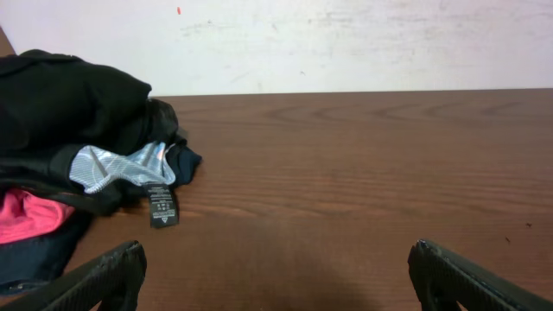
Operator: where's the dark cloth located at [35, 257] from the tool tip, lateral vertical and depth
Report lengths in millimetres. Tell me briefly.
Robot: Travel 218 mm left, 121 mm down and 113 mm forward.
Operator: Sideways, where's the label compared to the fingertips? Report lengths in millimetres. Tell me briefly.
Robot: My estimate is 122 mm left.
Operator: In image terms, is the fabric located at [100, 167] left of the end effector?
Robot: yes
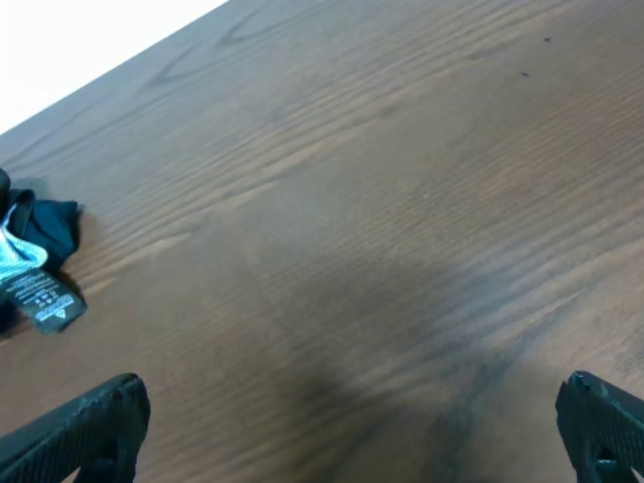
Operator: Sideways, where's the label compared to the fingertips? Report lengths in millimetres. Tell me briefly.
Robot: My estimate is 207 mm left.
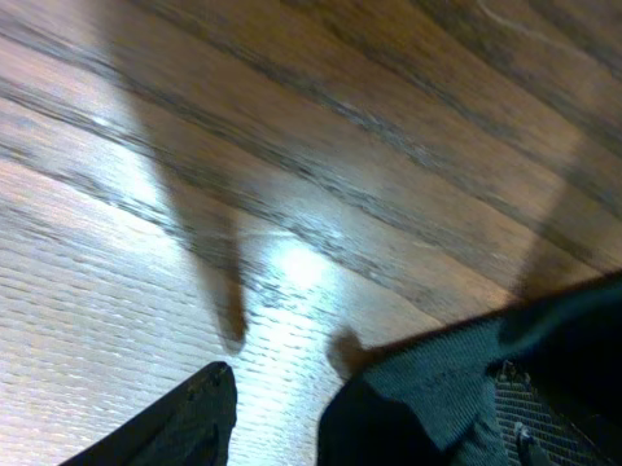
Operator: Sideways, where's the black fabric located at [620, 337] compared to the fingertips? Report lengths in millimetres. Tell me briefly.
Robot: My estimate is 64 mm right.
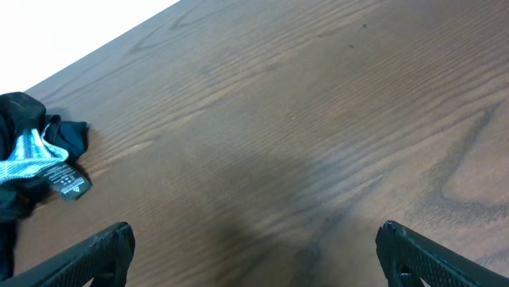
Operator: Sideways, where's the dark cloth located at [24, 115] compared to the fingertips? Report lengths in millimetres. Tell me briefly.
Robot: My estimate is 289 mm left.
